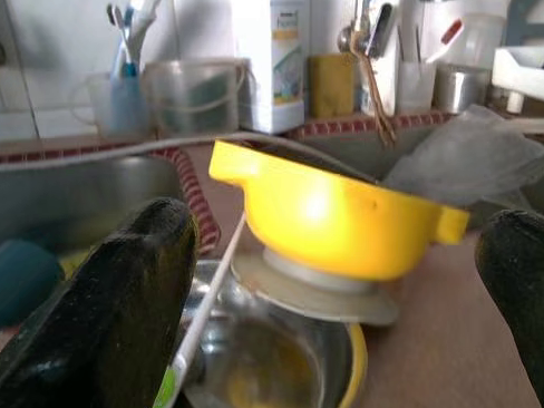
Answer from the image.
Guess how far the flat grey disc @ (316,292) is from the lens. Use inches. about 8.3 in
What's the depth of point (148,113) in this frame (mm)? about 550 mm
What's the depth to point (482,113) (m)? about 0.566 m
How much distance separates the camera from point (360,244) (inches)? about 7.9 in
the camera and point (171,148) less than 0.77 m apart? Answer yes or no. yes
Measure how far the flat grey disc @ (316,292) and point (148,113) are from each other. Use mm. about 407 mm
